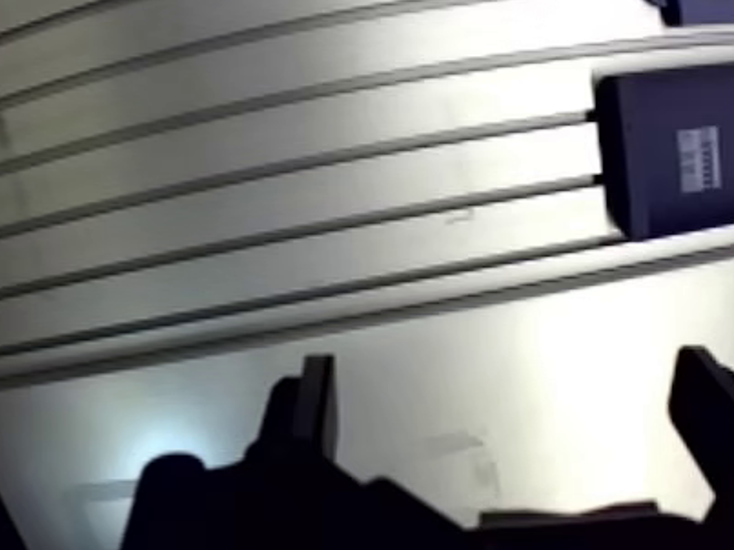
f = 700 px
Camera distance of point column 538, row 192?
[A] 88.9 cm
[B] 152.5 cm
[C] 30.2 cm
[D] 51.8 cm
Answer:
D
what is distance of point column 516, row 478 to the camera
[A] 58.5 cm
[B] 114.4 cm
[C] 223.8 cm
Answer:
A
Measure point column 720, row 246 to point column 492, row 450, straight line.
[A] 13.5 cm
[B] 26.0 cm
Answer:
B
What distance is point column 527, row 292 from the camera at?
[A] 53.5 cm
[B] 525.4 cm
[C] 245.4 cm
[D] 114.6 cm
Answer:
A
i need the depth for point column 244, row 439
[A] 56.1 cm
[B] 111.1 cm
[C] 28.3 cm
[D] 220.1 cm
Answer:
A
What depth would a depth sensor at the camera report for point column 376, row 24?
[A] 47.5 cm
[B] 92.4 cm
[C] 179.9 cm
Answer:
A
